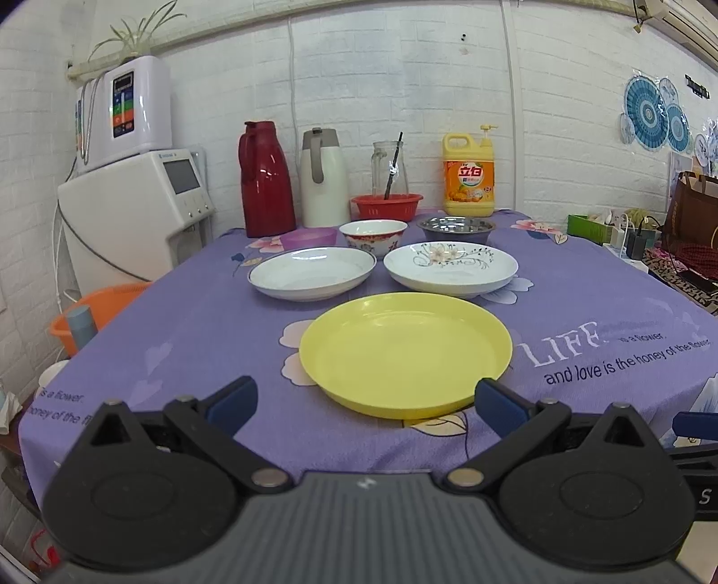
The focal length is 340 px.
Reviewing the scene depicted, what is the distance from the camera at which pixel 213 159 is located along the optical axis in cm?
87.0

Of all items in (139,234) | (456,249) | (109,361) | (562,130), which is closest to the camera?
(109,361)

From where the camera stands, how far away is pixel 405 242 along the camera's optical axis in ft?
2.093

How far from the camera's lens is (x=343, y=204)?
0.828 meters

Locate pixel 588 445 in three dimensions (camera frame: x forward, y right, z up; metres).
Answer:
(0.062, 0.052, -0.035)

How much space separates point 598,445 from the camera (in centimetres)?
6.1

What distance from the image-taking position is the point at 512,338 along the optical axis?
0.995ft

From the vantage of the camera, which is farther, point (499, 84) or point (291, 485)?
point (499, 84)

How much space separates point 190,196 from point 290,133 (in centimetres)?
33.4

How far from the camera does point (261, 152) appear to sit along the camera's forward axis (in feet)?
2.443

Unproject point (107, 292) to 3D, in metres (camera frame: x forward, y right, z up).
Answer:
(0.713, -0.730, 0.019)

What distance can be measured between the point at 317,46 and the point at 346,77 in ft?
0.453

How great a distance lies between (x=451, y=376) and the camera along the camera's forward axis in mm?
258

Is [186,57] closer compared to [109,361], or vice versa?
[109,361]

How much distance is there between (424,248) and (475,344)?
0.246m

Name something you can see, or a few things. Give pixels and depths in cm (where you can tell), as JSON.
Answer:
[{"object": "small purple bowl", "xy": [309, 236]}, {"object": "bag", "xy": [691, 215]}, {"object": "plain white plate", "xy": [313, 273], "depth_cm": 48.1}, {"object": "flower-patterned white plate", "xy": [451, 268], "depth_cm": 47.7}, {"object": "red-rimmed bowl", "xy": [373, 236], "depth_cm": 50.2}, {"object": "white appliance", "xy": [134, 215], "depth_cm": 68.5}]

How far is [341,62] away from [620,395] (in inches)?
39.19

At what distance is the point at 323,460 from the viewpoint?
18.6cm
